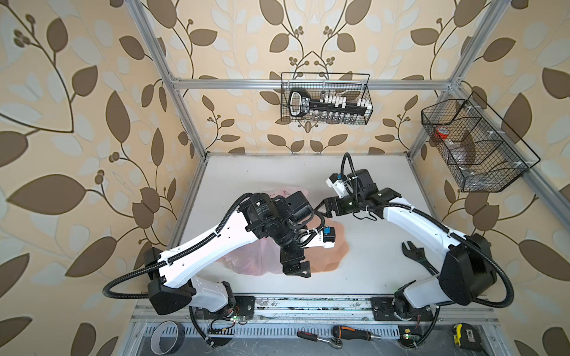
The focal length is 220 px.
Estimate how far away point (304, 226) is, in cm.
50.8
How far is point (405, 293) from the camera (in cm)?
64.2
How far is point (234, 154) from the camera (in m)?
1.24
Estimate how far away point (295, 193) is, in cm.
50.3
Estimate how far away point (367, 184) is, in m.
0.66
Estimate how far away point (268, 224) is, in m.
0.43
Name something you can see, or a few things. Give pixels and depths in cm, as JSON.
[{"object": "aluminium frame post", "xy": [203, 150], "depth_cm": 123.9}]
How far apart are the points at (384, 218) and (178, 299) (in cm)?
51.9
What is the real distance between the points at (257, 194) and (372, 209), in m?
0.33
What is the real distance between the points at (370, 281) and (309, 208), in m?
0.52
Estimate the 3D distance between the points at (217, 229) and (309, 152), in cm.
90.8
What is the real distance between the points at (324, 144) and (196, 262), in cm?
94.3
